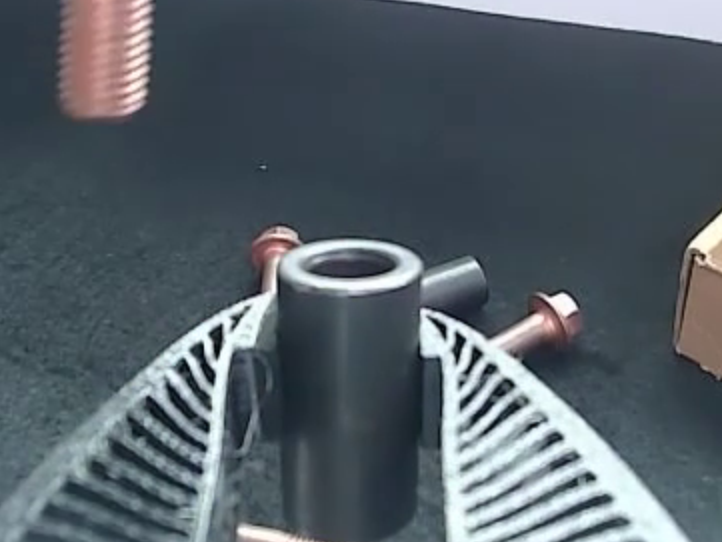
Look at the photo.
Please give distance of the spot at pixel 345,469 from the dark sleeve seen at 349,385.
12 millimetres
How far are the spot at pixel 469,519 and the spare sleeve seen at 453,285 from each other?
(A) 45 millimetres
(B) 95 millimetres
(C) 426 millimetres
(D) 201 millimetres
D
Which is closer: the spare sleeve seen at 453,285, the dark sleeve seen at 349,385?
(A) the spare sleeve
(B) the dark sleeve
B
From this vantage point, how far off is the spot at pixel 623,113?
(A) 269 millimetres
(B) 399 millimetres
B
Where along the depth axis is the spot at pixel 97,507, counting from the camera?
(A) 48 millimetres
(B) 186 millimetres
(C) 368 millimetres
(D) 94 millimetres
D
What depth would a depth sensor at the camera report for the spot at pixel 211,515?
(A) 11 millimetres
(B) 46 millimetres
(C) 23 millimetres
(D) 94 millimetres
D
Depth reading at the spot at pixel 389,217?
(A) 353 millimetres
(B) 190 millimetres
A
